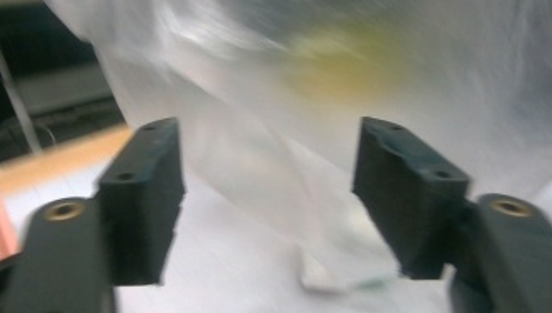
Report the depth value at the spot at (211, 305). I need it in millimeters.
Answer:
Approx. 261 millimeters.
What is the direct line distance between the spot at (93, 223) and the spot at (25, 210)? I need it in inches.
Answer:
Approx. 13 inches.
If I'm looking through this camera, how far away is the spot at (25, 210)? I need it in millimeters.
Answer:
Approx. 332 millimeters.
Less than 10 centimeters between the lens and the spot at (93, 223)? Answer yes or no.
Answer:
Yes.
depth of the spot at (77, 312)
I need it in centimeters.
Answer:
Approx. 5 centimeters.
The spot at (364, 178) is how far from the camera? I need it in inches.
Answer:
Approx. 4 inches.
